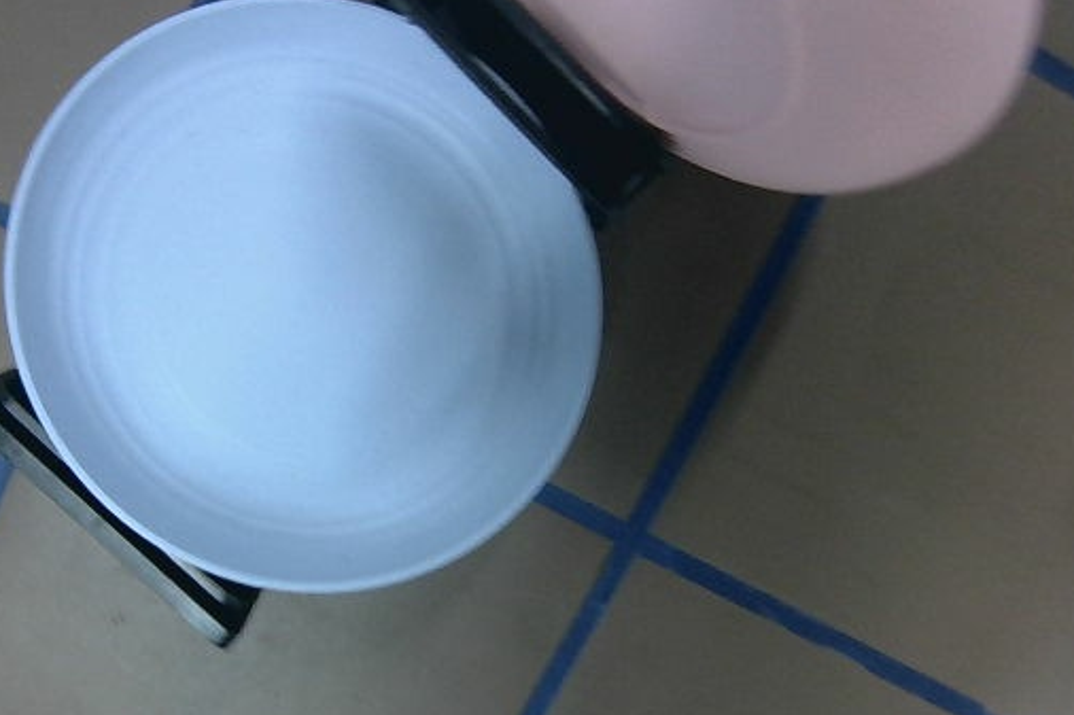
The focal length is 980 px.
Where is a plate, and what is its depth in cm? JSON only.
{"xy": [306, 281], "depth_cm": 36.7}
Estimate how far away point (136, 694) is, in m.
0.422
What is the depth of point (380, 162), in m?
0.362
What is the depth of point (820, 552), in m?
0.420
